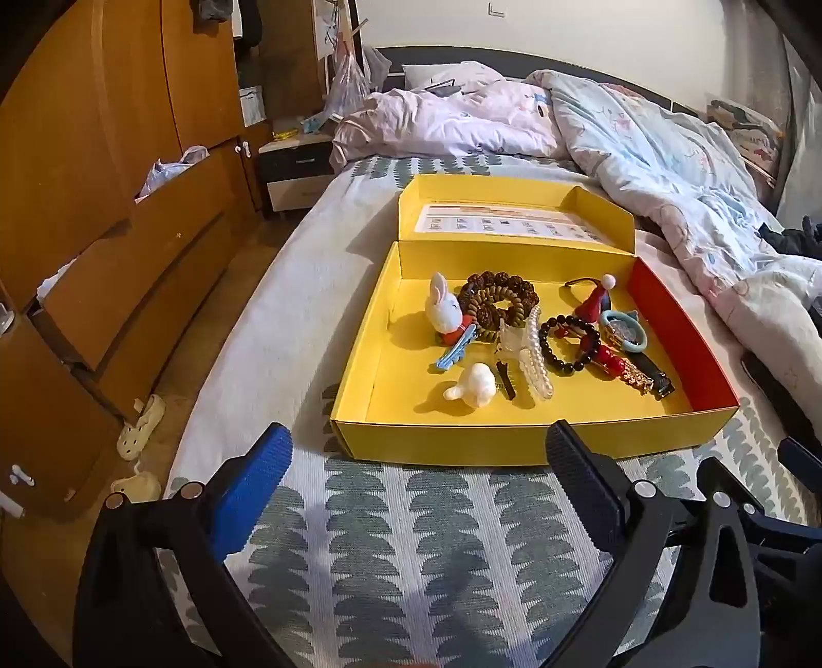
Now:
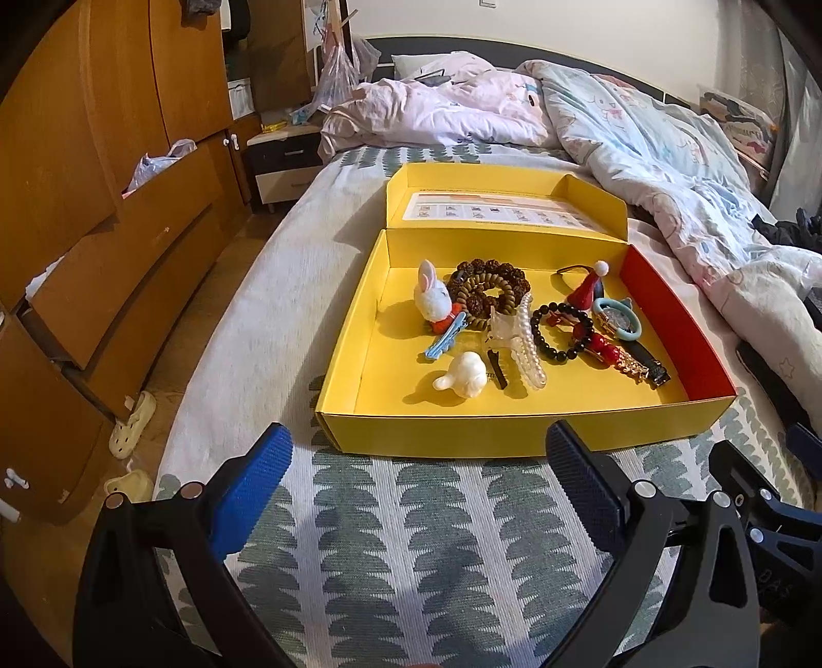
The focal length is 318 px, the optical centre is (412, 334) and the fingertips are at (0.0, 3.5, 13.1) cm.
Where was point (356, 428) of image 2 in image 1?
[368, 435]
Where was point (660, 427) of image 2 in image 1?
[664, 437]
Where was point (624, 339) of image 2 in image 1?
[630, 351]
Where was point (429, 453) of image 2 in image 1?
[438, 461]
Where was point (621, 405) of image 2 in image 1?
[625, 416]
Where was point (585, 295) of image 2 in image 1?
[593, 308]
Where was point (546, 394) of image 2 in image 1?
[553, 405]
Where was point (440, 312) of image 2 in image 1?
[451, 324]
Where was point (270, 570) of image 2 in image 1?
[280, 572]
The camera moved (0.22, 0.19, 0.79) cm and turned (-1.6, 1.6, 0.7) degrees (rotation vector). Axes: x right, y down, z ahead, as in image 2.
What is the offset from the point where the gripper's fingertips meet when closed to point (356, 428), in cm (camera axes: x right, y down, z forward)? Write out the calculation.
In image 1: (368, 435)
Lens distortion: small
Without the rotation = (368, 435) rotated by (1.6, -1.6, -0.7) degrees = (361, 426)
Parallax in x = 361 - 356 = 5 px, too small to triangulate
Depth by eye ≈ 19.3 cm
Right of the camera ≈ -3.6 cm
Down from the camera ≈ 5.9 cm
Offset = (right, down, depth) - fingertips = (-3.6, 5.9, 19.3) - (0.0, 3.5, 13.1) = (-3.6, 2.4, 6.2) cm
Between the fingers? no
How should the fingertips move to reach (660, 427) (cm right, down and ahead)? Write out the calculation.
In image 1: (664, 437)
Lens distortion: too large to triangulate
Depth by eye ≈ 18.0 cm
Right of the camera ≈ 18.8 cm
Down from the camera ≈ 7.1 cm
Offset = (right, down, depth) - fingertips = (18.8, 7.1, 18.0) - (0.0, 3.5, 13.1) = (18.8, 3.6, 4.9) cm
Between the fingers? no
